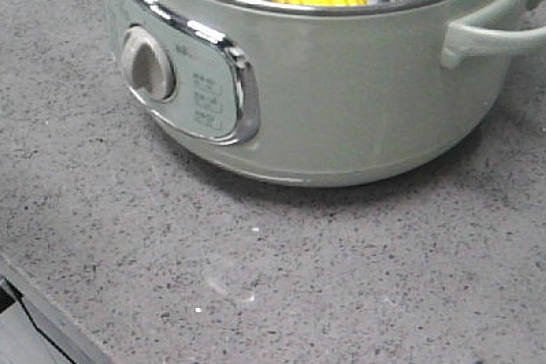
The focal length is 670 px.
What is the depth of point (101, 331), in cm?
35.7
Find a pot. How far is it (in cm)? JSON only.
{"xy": [296, 95], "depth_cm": 32.9}
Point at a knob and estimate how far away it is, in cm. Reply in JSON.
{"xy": [147, 67], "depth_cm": 34.9}
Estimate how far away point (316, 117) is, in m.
0.339
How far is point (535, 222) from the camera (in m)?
0.397
